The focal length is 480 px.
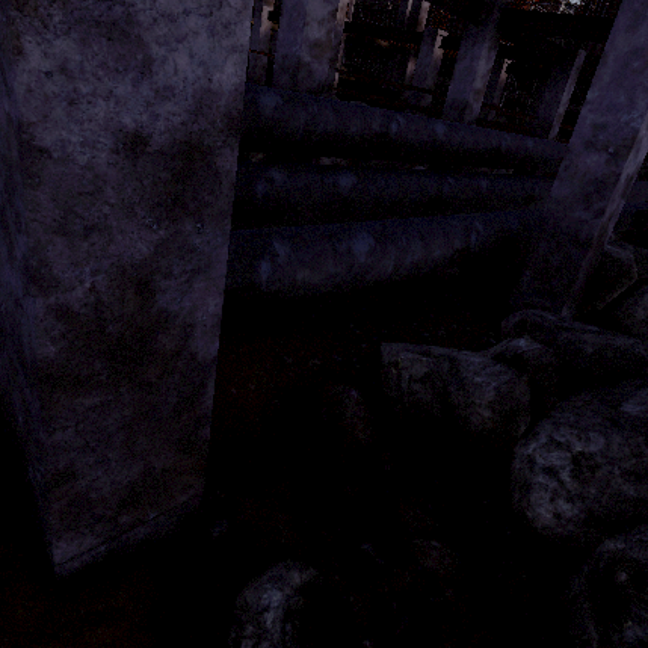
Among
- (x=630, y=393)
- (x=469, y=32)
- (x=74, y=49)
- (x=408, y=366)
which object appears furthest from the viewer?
(x=469, y=32)

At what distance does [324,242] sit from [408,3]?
97.4ft

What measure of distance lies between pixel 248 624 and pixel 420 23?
2576 centimetres

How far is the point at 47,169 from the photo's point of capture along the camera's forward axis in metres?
1.27

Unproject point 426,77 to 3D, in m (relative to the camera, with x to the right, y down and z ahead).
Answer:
(3.68, -8.75, 16.62)

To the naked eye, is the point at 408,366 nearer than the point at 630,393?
No

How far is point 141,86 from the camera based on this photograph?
1.32m

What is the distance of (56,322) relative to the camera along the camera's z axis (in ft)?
4.82

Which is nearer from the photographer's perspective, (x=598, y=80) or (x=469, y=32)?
(x=598, y=80)

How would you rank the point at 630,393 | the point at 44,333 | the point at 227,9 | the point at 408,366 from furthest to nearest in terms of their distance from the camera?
1. the point at 408,366
2. the point at 630,393
3. the point at 44,333
4. the point at 227,9

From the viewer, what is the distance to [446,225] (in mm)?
5622

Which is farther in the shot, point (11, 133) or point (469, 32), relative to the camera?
point (469, 32)

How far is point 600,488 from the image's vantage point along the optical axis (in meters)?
2.20

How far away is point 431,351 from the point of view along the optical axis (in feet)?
11.6

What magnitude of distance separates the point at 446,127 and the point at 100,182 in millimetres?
6952

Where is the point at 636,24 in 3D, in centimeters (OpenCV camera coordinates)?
(288, -275, 413)

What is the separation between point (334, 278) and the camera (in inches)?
172

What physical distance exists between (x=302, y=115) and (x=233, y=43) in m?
4.17

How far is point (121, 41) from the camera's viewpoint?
1.24 m

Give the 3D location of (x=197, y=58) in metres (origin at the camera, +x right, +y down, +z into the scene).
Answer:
(-0.35, -0.75, 1.37)

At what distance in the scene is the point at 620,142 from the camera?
14.5ft

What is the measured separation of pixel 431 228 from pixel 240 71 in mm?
4203

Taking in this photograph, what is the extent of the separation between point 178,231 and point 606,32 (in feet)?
34.5
